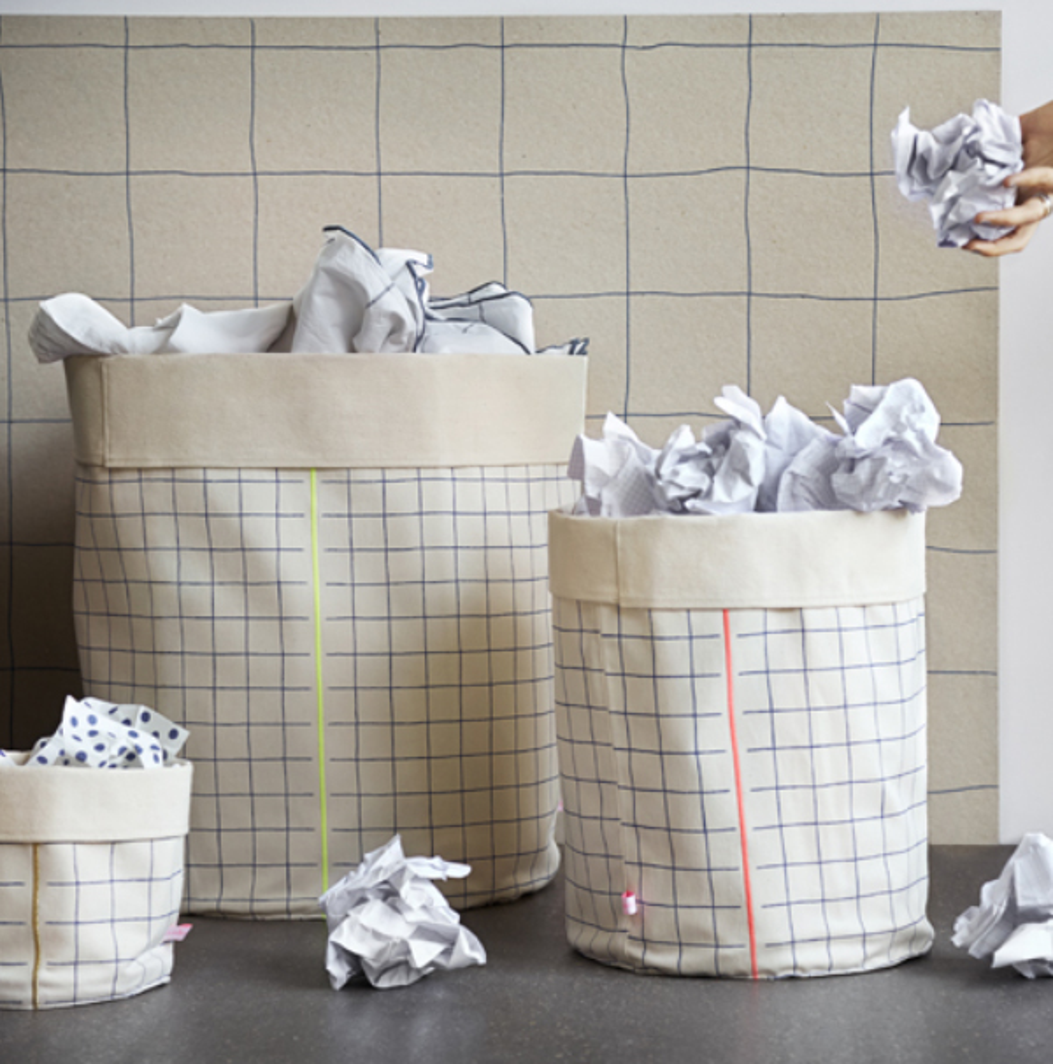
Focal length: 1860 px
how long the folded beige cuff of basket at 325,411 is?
39 cm.
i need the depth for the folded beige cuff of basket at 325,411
Looks like 142 cm.
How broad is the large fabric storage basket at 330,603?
Something like 39 cm.
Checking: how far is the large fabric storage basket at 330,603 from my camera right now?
The large fabric storage basket at 330,603 sits about 143 cm away.
